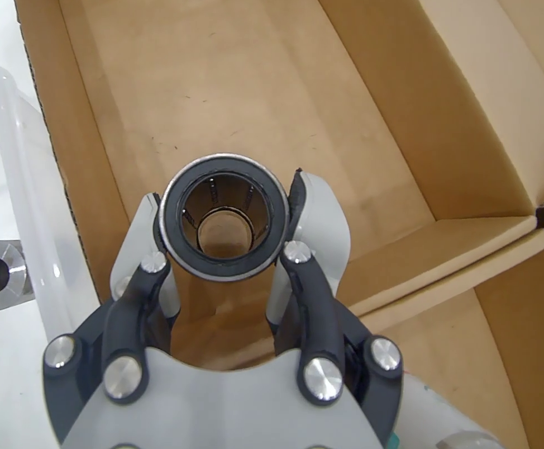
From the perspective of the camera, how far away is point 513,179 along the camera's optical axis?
13.9 cm

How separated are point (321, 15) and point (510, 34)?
176 millimetres

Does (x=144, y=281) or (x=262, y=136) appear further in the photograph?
(x=262, y=136)

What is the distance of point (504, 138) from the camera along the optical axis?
0.451ft

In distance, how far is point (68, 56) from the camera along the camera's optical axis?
162 mm

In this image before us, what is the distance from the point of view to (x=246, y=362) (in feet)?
0.40

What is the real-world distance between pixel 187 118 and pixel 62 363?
0.544 ft

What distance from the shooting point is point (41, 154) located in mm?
101

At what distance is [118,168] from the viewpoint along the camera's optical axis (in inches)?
6.93

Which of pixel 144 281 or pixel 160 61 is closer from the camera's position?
pixel 144 281

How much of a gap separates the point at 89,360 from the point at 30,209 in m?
0.06

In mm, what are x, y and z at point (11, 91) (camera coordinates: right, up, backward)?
(-105, 52, -85)

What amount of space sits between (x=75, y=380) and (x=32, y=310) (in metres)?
0.17

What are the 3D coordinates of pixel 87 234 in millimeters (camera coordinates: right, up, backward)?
(-90, -5, -119)

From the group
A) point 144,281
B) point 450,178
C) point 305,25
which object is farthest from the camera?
point 305,25

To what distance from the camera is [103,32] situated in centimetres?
17.7

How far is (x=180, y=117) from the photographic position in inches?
7.17
